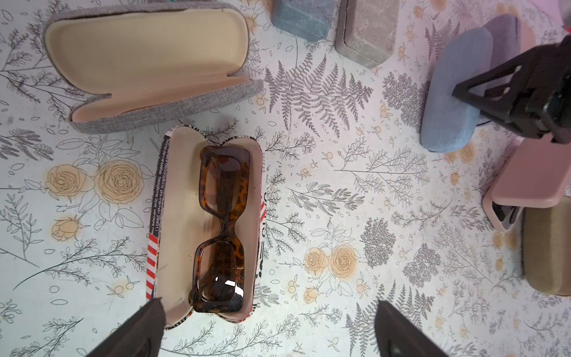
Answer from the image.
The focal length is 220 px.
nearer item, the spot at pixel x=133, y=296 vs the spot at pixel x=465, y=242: the spot at pixel x=133, y=296
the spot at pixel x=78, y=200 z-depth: 185 mm
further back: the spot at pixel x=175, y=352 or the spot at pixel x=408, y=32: the spot at pixel x=408, y=32
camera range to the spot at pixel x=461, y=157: 374 mm
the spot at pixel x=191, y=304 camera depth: 192 mm
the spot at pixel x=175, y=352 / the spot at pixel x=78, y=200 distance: 162 mm
